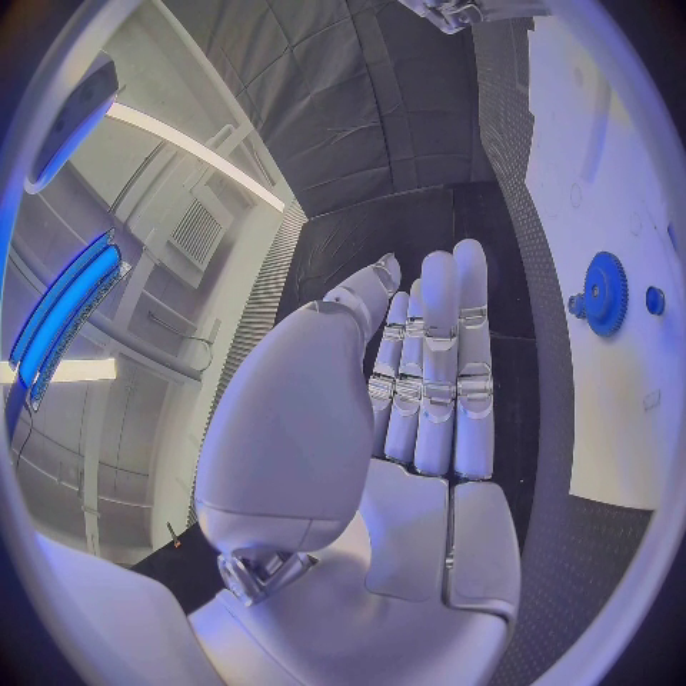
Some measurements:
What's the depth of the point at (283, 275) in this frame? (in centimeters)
about 124.9 centimeters

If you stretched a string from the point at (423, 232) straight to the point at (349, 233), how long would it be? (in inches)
about 17.4 inches

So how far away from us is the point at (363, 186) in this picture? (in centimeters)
about 106.9 centimeters

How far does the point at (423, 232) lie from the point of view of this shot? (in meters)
about 0.858 meters

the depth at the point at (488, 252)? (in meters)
about 0.685 meters

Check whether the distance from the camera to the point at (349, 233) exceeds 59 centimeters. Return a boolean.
true

